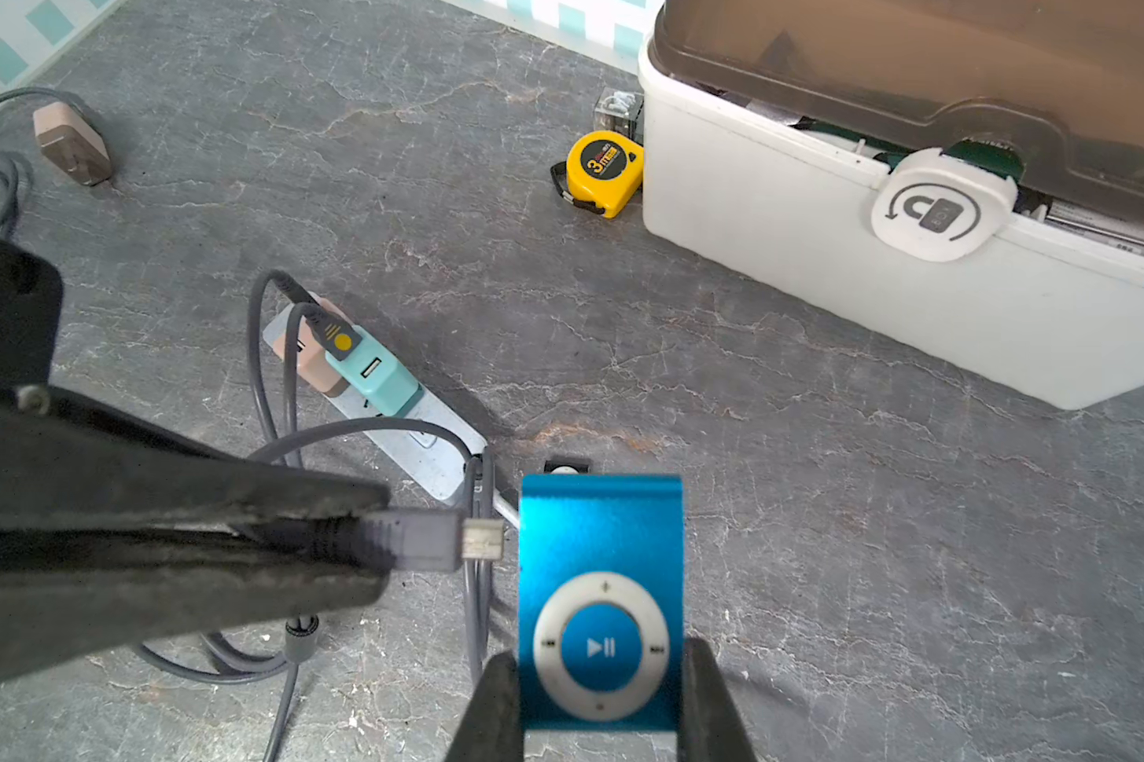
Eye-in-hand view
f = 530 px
The yellow tape measure lies, in relation to the white toolbox at <1078, 320>, on the left side of it in the image.
the depth move for the yellow tape measure to reach the white toolbox at <1078, 320>, relative to the camera, is closer
Sliding the yellow tape measure over to the white toolbox at <1078, 320> would move it in the image in this vertical direction: down.
